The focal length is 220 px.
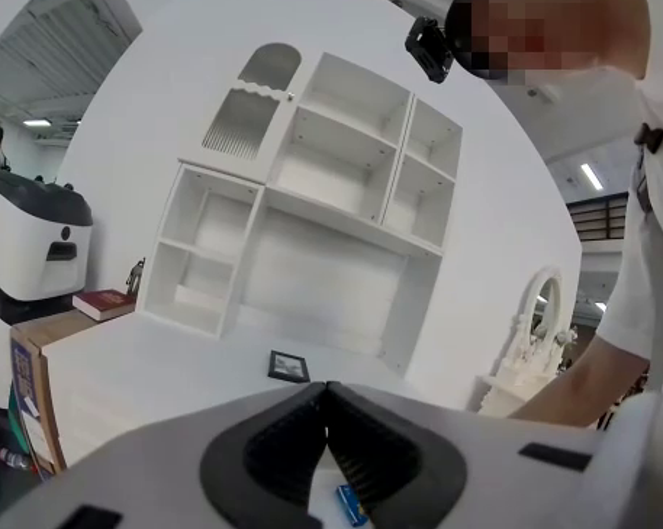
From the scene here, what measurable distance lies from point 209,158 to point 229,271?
46.6cm

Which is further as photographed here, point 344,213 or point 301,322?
point 301,322

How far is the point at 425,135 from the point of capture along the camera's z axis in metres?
0.983

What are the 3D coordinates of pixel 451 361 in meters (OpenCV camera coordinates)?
(0.690, 0.545, 1.097)

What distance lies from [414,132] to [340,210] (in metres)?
0.695

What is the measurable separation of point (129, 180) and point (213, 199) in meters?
0.481

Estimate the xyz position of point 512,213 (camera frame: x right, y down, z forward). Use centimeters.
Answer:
(117.4, -34.1, 119.0)

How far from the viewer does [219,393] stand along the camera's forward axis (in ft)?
1.207

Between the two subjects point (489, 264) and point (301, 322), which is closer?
point (301, 322)

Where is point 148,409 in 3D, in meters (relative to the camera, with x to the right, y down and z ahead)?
(-0.297, 0.235, 0.247)

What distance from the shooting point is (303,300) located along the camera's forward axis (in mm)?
949

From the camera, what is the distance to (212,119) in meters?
0.584

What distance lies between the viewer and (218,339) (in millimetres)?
609

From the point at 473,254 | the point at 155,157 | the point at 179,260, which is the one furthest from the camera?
the point at 473,254

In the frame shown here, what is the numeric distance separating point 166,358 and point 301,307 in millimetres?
599

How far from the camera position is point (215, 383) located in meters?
0.394

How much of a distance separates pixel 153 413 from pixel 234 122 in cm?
80.4

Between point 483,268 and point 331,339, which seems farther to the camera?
point 483,268

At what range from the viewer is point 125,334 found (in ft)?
1.345

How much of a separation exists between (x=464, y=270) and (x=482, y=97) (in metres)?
1.279

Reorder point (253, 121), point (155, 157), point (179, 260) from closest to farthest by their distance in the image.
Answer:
point (253, 121), point (179, 260), point (155, 157)

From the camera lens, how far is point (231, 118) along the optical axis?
2.013 ft

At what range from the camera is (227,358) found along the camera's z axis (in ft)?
1.702
